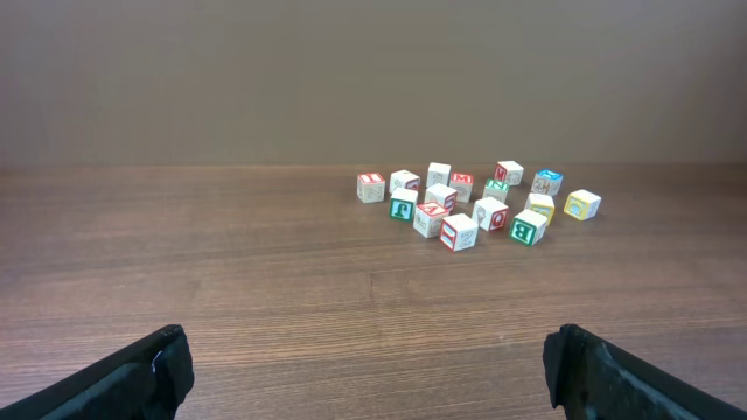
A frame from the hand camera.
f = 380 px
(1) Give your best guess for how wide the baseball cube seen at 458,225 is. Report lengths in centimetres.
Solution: Just about 3.9 cm.
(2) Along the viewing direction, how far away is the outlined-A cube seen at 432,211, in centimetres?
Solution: 45.0 cm or so.
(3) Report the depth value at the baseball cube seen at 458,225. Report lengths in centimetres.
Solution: Roughly 42.4 cm.
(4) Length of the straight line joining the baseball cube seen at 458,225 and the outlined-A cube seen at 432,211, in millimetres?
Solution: Estimated: 39 mm.
